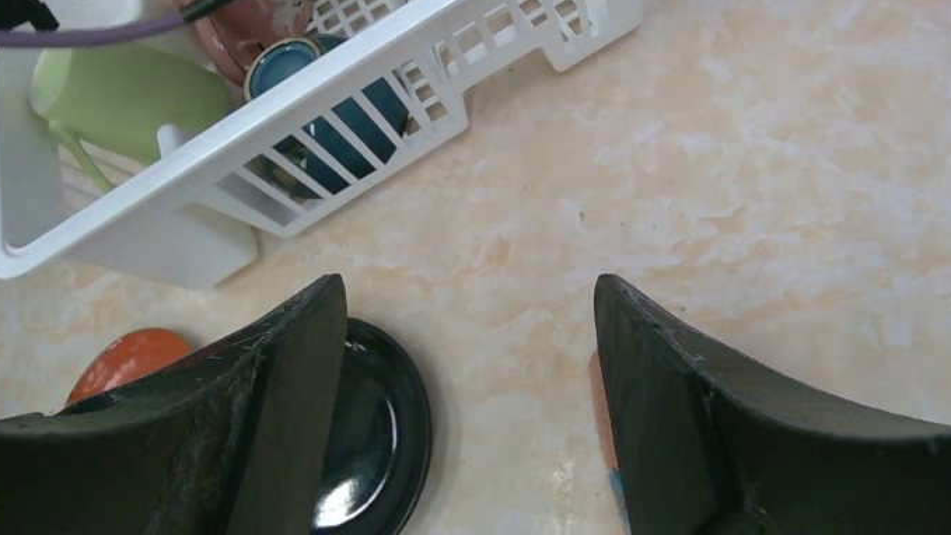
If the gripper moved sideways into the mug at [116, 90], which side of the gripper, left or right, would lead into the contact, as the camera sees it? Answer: left
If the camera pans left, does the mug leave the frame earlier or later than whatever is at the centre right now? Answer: later
